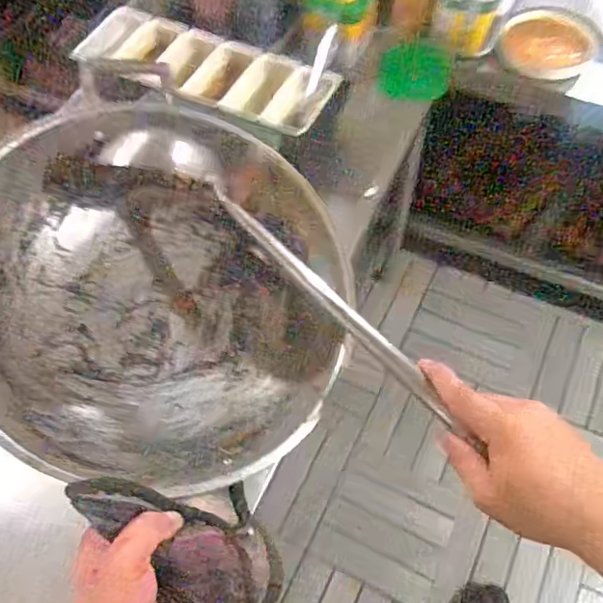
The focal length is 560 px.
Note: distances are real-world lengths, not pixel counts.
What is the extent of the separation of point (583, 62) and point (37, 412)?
3.580ft

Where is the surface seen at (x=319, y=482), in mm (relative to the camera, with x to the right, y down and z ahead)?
(48, 481, 1467)

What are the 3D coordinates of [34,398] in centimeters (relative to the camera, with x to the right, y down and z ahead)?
(-22.5, 8.2, 46.2)

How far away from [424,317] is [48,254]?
4.144 feet

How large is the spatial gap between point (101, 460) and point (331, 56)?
0.729 meters

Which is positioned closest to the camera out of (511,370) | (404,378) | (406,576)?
(404,378)

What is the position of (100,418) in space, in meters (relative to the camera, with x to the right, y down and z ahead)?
(-0.177, 0.103, 0.484)

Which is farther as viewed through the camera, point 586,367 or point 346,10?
point 586,367

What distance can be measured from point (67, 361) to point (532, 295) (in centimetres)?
131.5

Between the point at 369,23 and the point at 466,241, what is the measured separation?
0.709 m

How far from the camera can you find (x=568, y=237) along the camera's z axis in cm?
141.1

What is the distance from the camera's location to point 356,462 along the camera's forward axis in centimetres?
147.6

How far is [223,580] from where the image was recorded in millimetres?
389

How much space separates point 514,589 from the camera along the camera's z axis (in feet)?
4.258

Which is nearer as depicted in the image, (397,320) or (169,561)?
(169,561)

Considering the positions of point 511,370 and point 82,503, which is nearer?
point 82,503

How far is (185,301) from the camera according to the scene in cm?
57.6

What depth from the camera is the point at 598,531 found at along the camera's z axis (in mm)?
350

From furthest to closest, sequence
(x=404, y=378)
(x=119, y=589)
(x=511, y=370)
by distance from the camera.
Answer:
(x=511, y=370), (x=404, y=378), (x=119, y=589)

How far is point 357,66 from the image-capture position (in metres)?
1.044

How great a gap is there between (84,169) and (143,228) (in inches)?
3.10

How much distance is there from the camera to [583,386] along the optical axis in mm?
1524

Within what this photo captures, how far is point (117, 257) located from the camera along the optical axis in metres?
0.561
